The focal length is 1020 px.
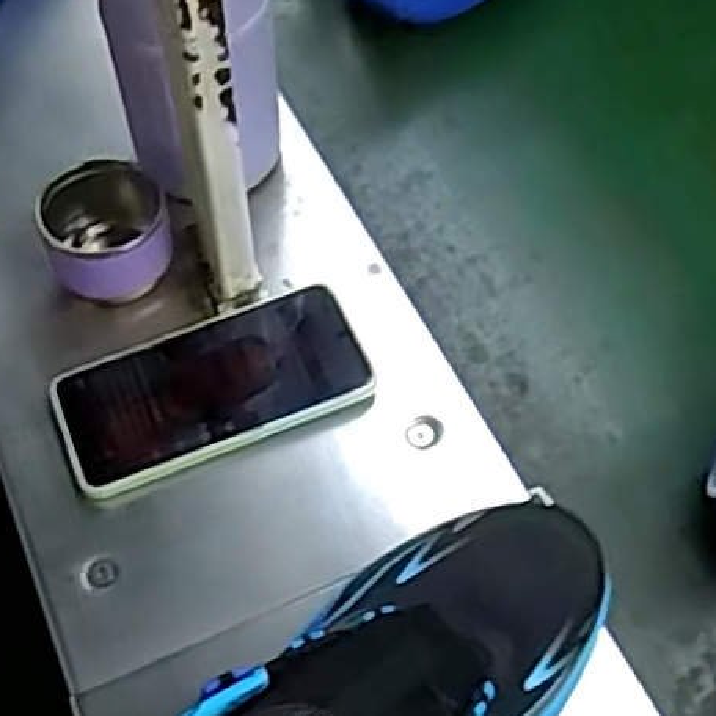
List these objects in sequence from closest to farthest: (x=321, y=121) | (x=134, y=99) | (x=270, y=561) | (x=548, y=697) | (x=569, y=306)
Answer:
(x=548, y=697) → (x=270, y=561) → (x=134, y=99) → (x=569, y=306) → (x=321, y=121)

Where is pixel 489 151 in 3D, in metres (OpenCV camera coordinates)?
(0.083, -0.132, 0.669)

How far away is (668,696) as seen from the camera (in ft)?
1.51

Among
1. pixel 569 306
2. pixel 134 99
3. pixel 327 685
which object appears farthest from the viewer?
pixel 569 306

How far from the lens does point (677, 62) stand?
0.72m

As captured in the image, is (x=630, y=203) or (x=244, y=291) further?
(x=630, y=203)

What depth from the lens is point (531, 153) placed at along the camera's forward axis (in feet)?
2.19

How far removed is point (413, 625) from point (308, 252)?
26.4cm

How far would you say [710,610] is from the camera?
0.50 m

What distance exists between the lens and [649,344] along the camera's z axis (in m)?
0.59

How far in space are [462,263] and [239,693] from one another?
33.6cm

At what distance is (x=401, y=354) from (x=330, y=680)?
0.24 m

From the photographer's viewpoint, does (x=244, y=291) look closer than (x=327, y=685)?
No

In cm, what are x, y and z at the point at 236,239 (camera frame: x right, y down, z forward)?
(-6.5, -6.3, 54.5)

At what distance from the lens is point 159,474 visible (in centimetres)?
50.7

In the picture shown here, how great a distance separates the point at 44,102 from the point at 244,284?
21.5 centimetres

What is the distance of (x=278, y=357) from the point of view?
21.37 inches

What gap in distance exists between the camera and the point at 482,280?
1.993ft

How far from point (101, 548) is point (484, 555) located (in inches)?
7.46

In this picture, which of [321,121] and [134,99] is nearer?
[134,99]

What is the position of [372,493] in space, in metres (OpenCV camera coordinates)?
(0.007, 0.068, 0.507)

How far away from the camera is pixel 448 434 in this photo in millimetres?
533

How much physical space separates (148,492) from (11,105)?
0.31m
